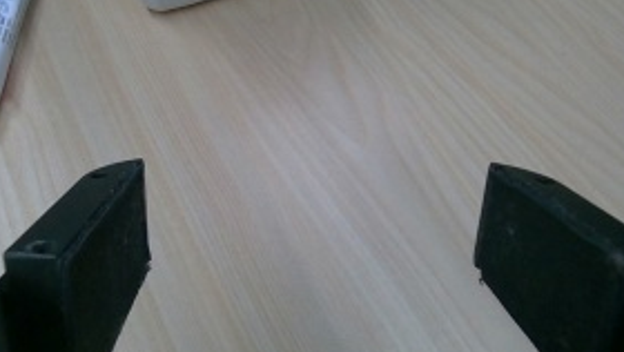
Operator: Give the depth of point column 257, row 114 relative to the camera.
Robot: around 26.3 cm
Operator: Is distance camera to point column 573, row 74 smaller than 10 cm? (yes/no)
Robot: no
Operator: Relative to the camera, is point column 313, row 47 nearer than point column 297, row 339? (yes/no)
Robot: no
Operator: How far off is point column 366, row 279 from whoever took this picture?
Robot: around 23.5 cm
